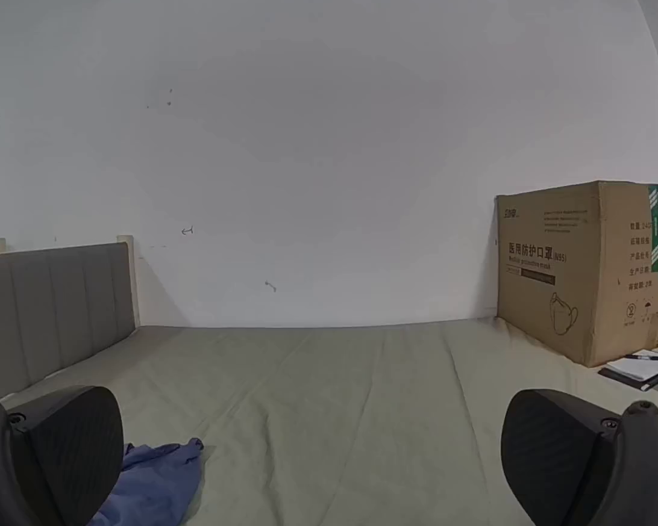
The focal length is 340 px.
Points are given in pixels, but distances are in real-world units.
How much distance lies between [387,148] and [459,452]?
43.10 inches

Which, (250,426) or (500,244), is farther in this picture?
(500,244)

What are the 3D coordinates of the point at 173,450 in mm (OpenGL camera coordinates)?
(-263, -334, -503)

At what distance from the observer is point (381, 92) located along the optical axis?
4.128ft

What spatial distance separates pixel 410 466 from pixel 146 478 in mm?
415

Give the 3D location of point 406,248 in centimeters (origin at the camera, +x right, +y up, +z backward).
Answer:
(30.6, 5.3, -133.1)

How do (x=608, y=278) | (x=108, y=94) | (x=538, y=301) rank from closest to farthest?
(x=608, y=278) → (x=538, y=301) → (x=108, y=94)

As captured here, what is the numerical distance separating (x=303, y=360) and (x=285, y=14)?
54.49 inches

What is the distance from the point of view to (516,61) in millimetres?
1245

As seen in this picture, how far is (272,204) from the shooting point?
1301 millimetres

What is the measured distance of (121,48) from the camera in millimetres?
1194

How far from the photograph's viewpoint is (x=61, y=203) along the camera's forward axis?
1.270 metres

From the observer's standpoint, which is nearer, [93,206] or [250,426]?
[250,426]

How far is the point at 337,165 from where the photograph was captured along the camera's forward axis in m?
1.290

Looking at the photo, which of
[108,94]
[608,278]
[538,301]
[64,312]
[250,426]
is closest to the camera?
[250,426]

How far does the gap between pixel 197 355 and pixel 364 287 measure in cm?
67.6

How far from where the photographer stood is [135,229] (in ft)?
4.253

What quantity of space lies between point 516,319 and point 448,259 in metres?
0.367

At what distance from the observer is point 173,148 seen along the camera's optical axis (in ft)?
4.145

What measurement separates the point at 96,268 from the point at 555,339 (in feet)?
5.049

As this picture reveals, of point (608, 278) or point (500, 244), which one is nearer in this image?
point (608, 278)

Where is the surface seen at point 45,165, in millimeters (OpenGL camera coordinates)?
(-1388, 442, -1244)

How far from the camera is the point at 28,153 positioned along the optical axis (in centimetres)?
123.0
